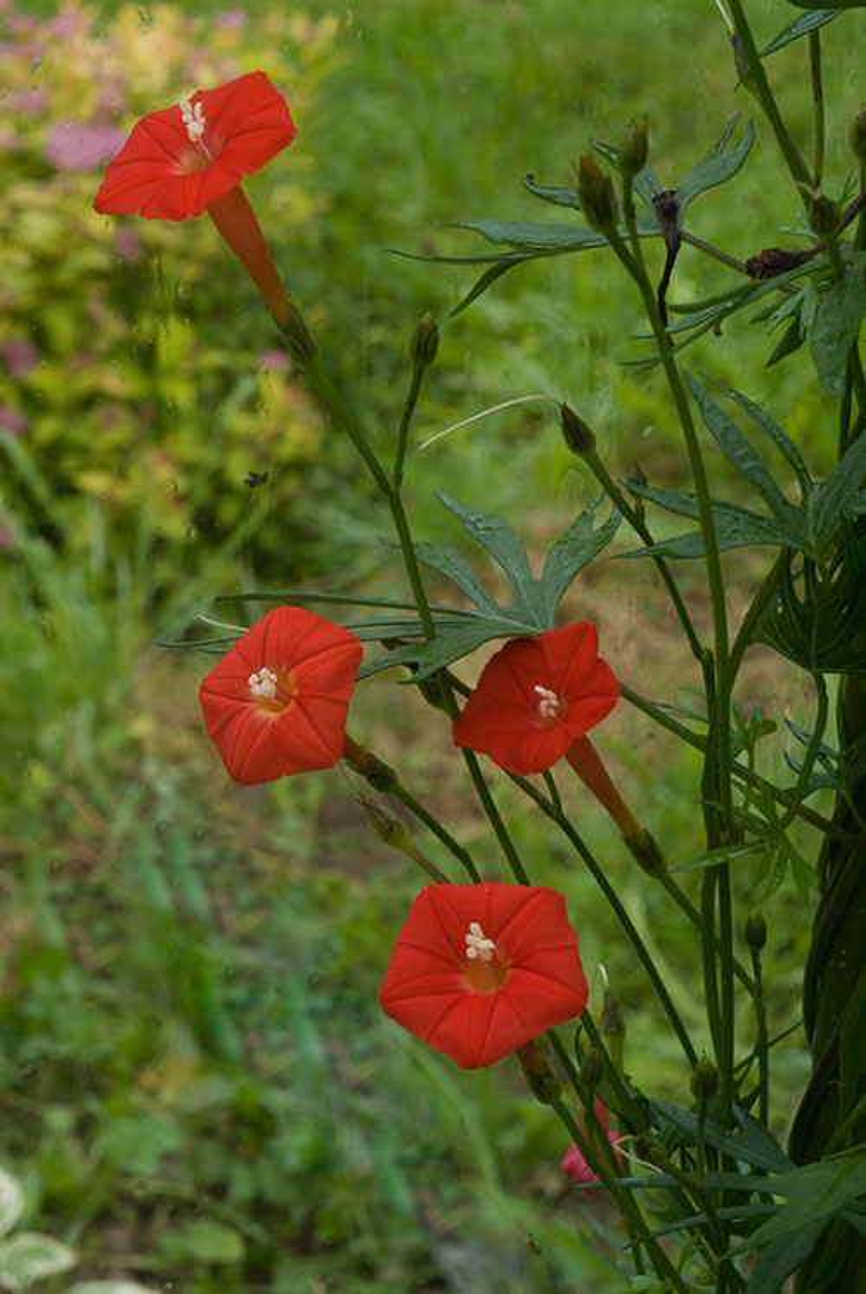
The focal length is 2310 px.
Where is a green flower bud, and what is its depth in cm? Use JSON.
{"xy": [596, 194], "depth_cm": 26.7}
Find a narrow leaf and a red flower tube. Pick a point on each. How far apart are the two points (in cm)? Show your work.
Narrow leaf: pixel (716, 163), depth ≈ 30.3 cm
Red flower tube: pixel (206, 167), depth ≈ 31.6 cm
Difference in the image plane ≈ 6.8 cm
Depth difference = 31.6 - 30.3 = 1.3 cm
Total distance = √(difference in the image plane² + depth difference²) = √(6.8² + 1.3²) = 6.9 cm
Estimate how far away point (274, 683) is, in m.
0.316
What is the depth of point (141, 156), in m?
0.318
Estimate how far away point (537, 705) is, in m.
0.310
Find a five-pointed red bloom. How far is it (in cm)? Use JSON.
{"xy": [484, 969], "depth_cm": 31.2}
